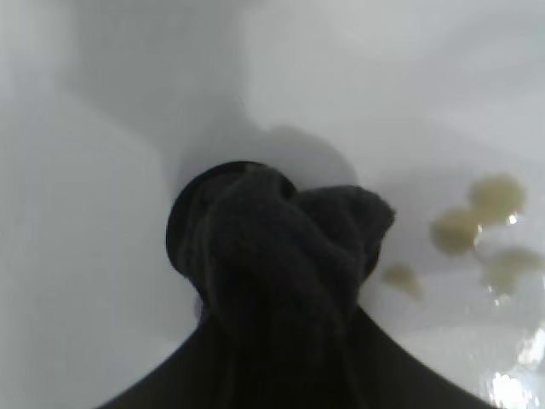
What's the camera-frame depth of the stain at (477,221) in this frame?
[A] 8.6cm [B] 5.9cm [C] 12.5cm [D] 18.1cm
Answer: C
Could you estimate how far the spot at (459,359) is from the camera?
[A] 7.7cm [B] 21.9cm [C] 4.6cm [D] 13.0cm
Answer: D
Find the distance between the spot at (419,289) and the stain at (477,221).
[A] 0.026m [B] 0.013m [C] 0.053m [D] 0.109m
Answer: A
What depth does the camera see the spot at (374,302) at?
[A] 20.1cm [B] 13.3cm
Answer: B
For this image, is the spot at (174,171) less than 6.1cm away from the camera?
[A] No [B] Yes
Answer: A
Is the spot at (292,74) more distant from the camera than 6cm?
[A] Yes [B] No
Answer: A
